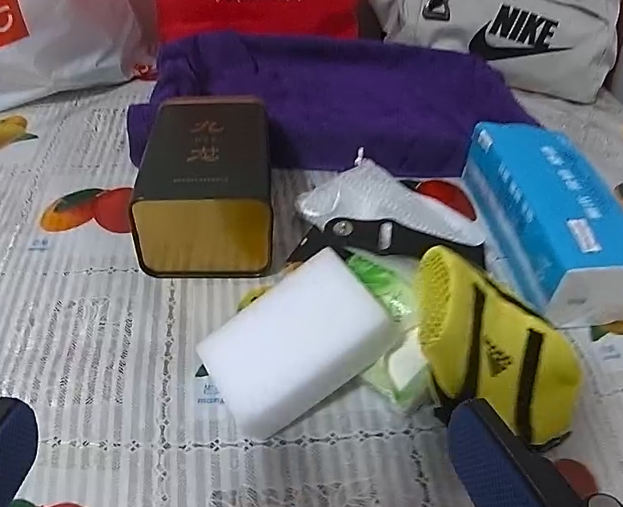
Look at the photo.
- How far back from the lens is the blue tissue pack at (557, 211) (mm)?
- Maybe 284mm.
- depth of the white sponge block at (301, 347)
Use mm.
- The depth is 209mm.
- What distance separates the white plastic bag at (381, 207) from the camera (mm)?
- 283mm.
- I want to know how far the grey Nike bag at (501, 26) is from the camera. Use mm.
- Depth: 507mm.
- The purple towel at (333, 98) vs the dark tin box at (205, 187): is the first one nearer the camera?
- No.
